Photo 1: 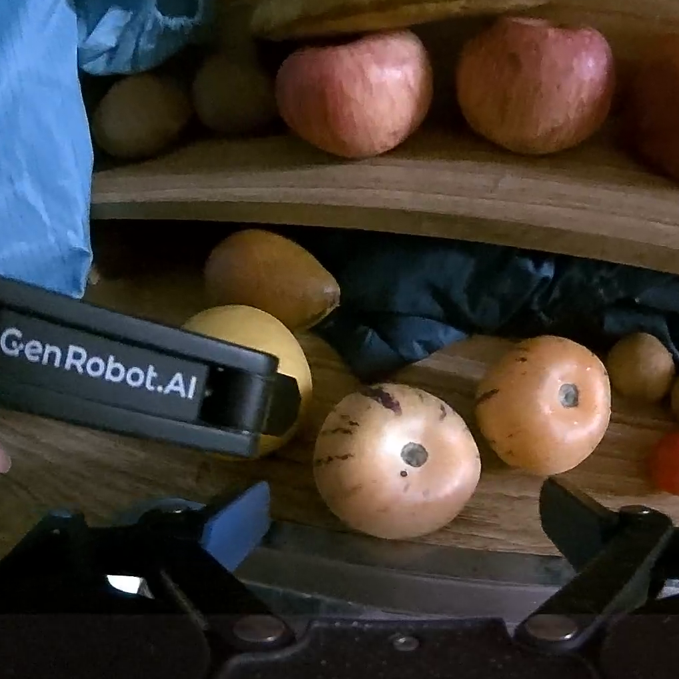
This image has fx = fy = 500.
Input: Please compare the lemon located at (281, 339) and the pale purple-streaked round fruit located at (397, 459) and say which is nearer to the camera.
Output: pale purple-streaked round fruit
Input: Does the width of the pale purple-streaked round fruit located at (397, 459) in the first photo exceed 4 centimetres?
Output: yes
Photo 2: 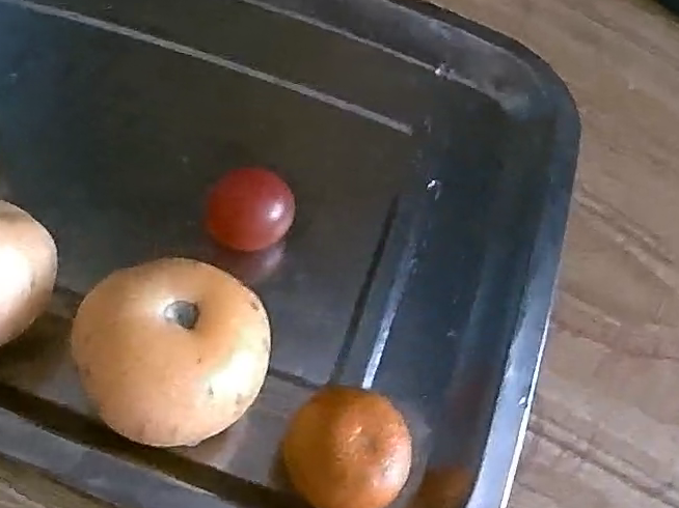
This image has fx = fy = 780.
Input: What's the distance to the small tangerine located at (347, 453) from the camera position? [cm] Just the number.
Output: 18.9
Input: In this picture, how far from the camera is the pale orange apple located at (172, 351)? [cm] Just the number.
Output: 17.9
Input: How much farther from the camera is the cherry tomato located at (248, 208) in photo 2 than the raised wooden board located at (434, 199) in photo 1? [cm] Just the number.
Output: 3.8
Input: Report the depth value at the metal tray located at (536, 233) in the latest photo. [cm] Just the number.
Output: 23.1
